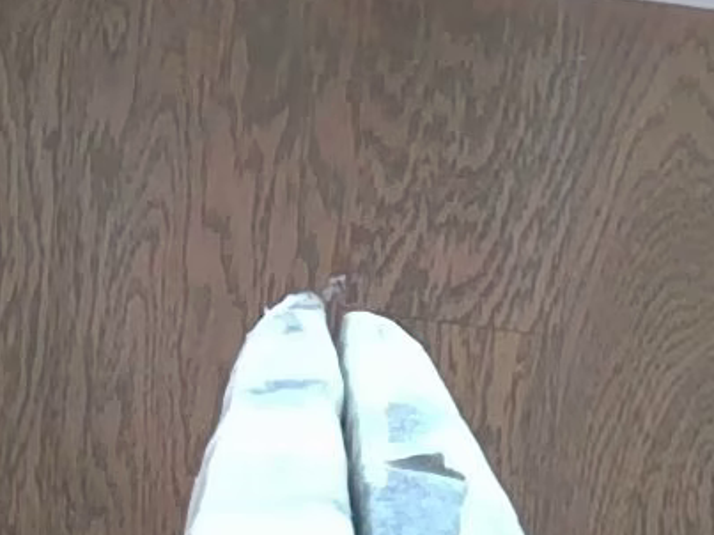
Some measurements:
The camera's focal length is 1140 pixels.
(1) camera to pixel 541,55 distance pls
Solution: Approximately 0.741 m.
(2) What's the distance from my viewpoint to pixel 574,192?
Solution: Roughly 0.720 m from the viewpoint.
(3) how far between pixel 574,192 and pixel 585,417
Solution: Roughly 0.137 m.
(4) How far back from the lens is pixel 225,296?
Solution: Pixel 225,296 sits about 0.670 m away.
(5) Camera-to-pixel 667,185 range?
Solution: The camera is 0.730 m from pixel 667,185.
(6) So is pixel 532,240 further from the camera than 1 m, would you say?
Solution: No.
